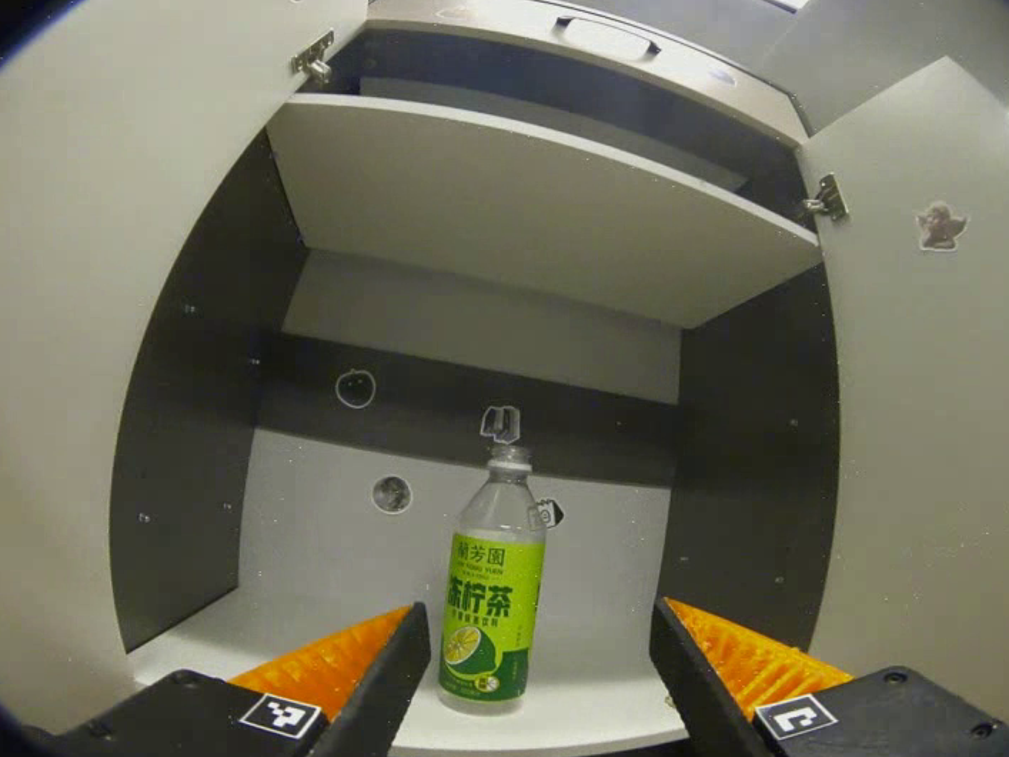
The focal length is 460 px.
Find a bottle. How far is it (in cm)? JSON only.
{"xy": [490, 599], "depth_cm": 25.2}
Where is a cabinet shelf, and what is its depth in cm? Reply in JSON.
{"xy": [574, 727], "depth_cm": 23.6}
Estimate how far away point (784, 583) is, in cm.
32.0
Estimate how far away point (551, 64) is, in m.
0.324
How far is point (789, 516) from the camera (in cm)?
33.8
